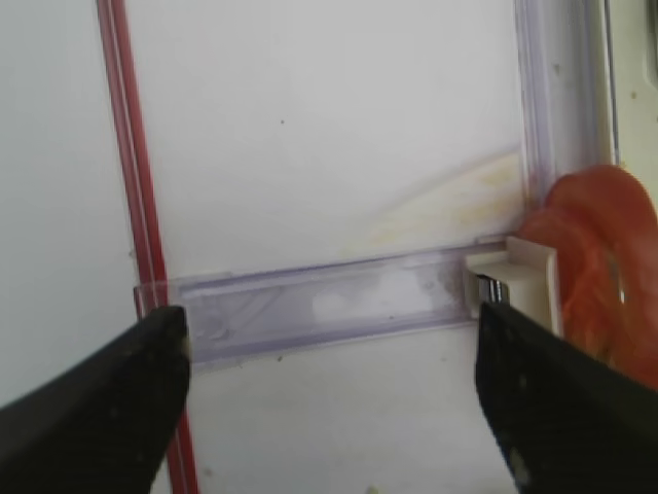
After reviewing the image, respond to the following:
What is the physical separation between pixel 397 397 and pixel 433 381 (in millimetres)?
17

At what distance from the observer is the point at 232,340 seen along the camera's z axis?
0.689 ft

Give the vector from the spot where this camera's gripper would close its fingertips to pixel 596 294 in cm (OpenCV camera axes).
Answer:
(8.4, -0.5, 4.0)

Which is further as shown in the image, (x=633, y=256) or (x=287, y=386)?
(x=287, y=386)

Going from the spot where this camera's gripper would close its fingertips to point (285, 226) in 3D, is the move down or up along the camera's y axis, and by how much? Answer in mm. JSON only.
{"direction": "up", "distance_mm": 26}

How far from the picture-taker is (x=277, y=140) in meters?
0.204

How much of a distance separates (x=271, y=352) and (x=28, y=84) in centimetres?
14.2

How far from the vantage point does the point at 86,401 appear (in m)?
0.076

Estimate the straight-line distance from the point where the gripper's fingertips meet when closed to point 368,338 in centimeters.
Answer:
9.8

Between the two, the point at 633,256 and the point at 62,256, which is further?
the point at 62,256

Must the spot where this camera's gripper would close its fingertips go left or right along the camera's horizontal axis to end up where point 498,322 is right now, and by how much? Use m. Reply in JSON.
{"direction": "right", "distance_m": 0.034}

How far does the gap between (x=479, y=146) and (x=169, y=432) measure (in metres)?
0.161

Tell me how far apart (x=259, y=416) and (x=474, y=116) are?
0.155m

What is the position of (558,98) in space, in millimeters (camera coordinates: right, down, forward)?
(96, -52, 212)

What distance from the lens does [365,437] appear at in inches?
8.63

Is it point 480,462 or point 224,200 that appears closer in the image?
point 224,200

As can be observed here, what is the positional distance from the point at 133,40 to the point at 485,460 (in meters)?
0.229

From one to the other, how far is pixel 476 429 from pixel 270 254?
0.119 meters

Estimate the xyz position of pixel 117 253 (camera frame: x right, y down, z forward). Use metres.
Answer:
(-0.085, 0.012, 0.202)

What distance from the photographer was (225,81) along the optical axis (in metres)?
0.200

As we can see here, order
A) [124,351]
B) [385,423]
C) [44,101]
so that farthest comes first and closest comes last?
[385,423]
[44,101]
[124,351]

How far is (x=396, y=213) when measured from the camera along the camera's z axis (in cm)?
21.1

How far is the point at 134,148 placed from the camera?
19.9 cm

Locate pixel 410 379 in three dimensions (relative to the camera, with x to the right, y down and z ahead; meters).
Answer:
(0.035, 0.068, 0.218)

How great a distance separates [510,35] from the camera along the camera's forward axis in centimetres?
20.8

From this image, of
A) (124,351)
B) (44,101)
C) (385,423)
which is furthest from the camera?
(385,423)

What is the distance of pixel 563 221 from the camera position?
6.69 inches
